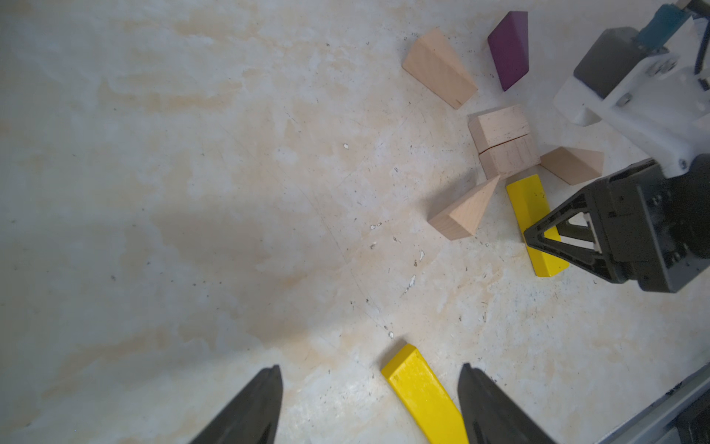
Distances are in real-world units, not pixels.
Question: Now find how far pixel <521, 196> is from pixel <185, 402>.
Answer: 28.8 centimetres

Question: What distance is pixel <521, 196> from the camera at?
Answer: 22.6 centimetres

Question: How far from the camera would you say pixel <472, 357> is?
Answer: 20.3 centimetres

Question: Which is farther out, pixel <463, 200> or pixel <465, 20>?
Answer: Pixel <465, 20>

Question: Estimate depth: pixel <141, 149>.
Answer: 14.9 centimetres

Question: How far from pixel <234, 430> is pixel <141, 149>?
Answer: 16.1 centimetres

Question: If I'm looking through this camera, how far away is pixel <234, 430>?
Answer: 6.2 centimetres

